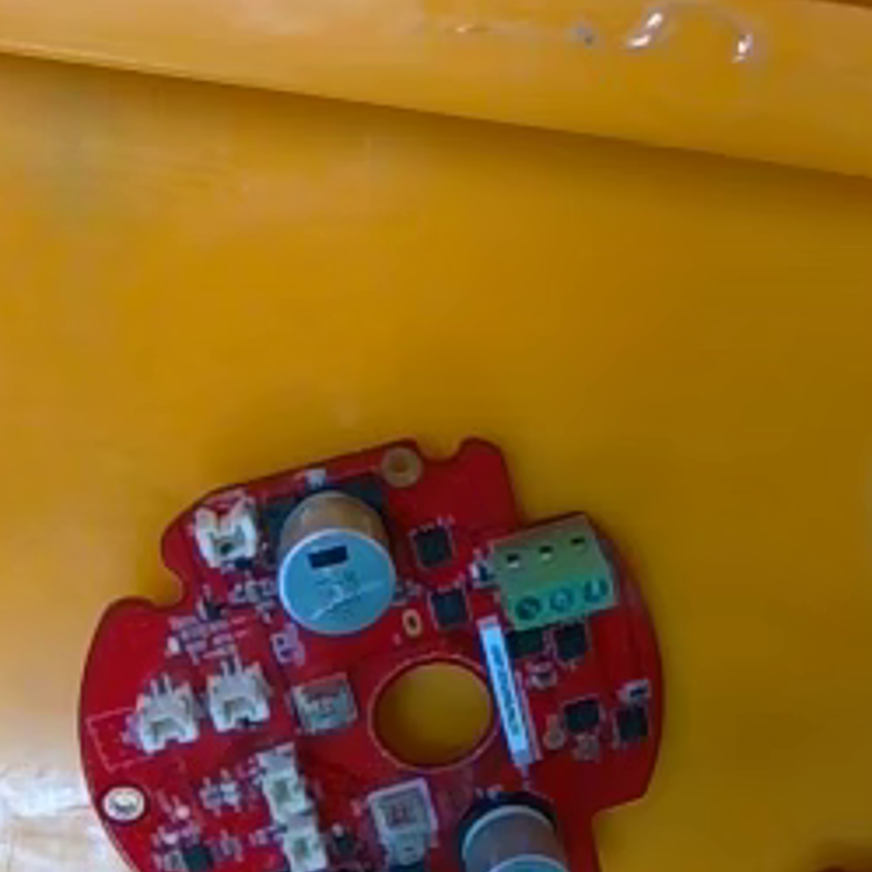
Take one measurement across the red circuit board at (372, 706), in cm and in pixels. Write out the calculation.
Actual size ≈ 9.2 cm
Edge pixels: (88, 788), (654, 626)
Size in the image = √((654 - 88)² + (788 - 626)²) = 589 px
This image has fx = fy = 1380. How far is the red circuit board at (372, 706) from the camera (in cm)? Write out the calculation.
Distance = focal length · actual size / size in the image = 1380 · 9.2 / 589 = 21.6 cm
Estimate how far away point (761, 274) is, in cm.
20.1
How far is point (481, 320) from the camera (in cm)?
20.1
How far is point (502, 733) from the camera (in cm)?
22.5
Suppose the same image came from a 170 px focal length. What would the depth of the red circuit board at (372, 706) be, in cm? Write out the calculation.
Distance = focal length · actual size / size in the image = 170 · 9.2 / 589 = 2.7 cm
